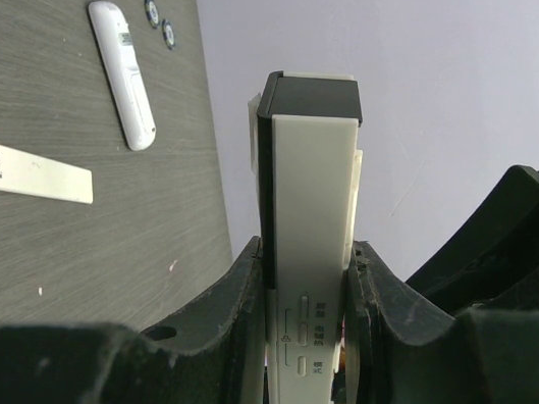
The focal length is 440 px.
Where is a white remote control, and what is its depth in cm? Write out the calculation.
Position in the image: (106, 14)
Edges: (103, 1), (144, 148)
Span in the image = sqrt((144 - 103)^2 + (148 - 1)^2) = 153 px
Physical span: about 14.1 cm
Distance = focal length * physical span / span in the image = 440 * 14.1 / 153 = 40.5 cm
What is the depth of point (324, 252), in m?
0.112
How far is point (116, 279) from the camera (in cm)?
39.7
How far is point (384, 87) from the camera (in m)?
0.828
